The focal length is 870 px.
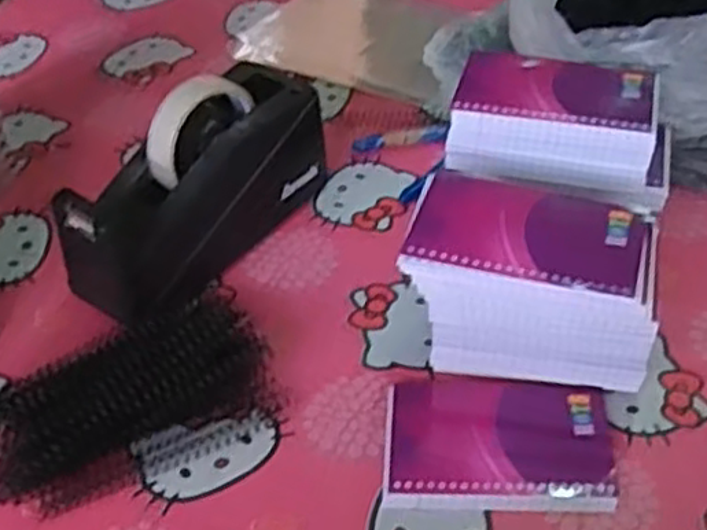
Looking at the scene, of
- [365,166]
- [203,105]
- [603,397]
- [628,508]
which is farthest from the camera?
[365,166]

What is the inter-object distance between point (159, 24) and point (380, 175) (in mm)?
360

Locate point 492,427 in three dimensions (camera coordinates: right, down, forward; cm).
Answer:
(8.4, 9.9, 52.1)

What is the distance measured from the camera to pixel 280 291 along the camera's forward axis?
2.048ft

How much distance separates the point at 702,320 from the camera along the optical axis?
0.576 m

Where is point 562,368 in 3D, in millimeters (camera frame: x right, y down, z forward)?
(128, 64, 527)

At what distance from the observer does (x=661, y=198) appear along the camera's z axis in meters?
0.557

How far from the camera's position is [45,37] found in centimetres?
93.6

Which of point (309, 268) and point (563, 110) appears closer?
point (563, 110)

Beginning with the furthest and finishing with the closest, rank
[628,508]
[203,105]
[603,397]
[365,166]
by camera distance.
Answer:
[365,166], [203,105], [603,397], [628,508]

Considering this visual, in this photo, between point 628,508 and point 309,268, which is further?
point 309,268

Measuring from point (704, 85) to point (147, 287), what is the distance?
0.418m

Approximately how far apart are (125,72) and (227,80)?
0.265 metres

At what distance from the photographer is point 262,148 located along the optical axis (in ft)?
2.058

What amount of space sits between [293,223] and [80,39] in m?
0.393

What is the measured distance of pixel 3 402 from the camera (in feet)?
1.740

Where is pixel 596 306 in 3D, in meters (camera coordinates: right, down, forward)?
(0.135, 0.023, 0.476)

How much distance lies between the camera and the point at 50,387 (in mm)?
541

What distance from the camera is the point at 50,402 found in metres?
0.533

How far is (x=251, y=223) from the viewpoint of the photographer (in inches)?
25.59

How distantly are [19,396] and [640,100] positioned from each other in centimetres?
43.2

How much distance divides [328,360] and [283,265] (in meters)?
0.101

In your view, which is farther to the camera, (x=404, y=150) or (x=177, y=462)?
(x=404, y=150)
